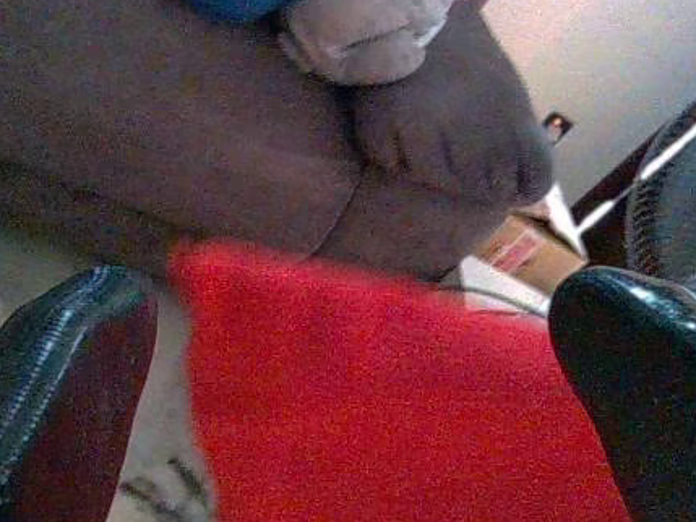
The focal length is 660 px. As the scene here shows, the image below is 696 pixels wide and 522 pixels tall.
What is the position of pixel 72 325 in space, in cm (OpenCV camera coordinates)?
(-3.1, 0.7, 7.3)

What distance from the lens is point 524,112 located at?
2.732 ft

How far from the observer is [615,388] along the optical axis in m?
0.089

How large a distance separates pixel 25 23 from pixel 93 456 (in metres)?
0.710

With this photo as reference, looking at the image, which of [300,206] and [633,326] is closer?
[633,326]

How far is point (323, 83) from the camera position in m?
0.845

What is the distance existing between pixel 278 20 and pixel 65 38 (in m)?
0.269

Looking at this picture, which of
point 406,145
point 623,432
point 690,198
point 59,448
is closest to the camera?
point 59,448

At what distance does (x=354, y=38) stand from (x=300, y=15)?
0.236 ft

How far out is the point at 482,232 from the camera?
90.3cm

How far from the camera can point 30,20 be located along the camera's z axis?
2.162 ft

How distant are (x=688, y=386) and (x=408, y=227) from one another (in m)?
0.808

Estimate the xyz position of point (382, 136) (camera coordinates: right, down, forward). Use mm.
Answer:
(39, -148, 786)

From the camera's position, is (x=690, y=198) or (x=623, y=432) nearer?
(x=623, y=432)

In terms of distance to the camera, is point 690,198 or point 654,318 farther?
point 690,198

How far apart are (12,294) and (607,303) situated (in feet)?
3.037

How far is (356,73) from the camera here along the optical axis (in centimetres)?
81.7

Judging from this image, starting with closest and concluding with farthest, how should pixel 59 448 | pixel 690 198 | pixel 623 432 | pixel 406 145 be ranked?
pixel 59 448 → pixel 623 432 → pixel 690 198 → pixel 406 145

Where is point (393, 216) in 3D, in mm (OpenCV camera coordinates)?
(57, -58, 865)

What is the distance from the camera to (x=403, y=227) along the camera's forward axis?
2.882 feet

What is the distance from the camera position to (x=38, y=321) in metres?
0.073

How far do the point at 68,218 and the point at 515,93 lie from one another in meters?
0.598

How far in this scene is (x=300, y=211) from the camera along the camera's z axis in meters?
0.830
